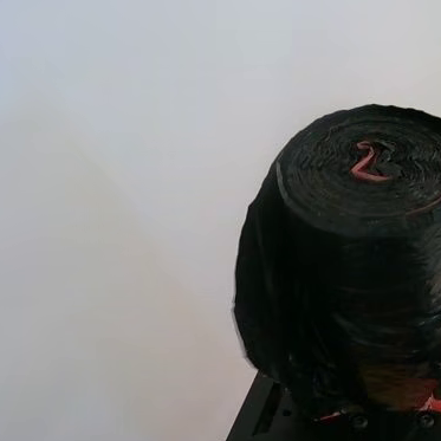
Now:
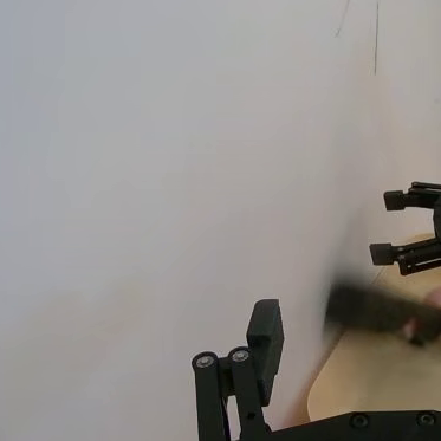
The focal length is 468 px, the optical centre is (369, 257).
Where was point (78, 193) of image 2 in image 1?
[184, 105]
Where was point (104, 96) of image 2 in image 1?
[207, 18]
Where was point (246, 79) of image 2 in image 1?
[335, 11]
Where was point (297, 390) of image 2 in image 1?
hidden
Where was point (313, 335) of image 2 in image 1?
hidden
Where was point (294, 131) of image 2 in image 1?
[380, 67]
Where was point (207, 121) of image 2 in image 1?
[297, 49]
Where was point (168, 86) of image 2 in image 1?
[263, 13]
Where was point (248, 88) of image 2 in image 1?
[337, 19]
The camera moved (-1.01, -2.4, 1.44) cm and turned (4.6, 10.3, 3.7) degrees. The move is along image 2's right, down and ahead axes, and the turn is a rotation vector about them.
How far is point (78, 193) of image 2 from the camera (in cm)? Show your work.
Same point in image 1: (184, 105)
Lens distortion: small
With the camera's turn undone = (184, 105) rotated by (-4.6, -10.3, -3.7) degrees = (75, 149)
Shift in y = 149 - 193 = -44 px
Pixels from centre = 149 - 257 = -108 px
Depth = (focal length · move down - pixels from centre · move ahead) / shift = (468 · (-2.4) - (-108) · 1.44) / (-44) = (-1123.2 - (-155.52)) / (-44) = -967.68 / (-44) = 22.0 cm
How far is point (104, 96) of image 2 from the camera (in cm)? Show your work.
Same point in image 1: (207, 18)
Lens distortion: small
With the camera's turn undone = (207, 18) rotated by (-4.6, -10.3, -3.7) degrees = (99, 60)
Shift in y = 60 - 96 = -36 px
Pixels from centre = 60 - 257 = -197 px
Depth = (focal length · move down - pixels from centre · move ahead) / shift = (468 · (-2.4) - (-197) · 1.44) / (-36) = (-1123.2 - (-283.68)) / (-36) = -839.52 / (-36) = 23.3 cm
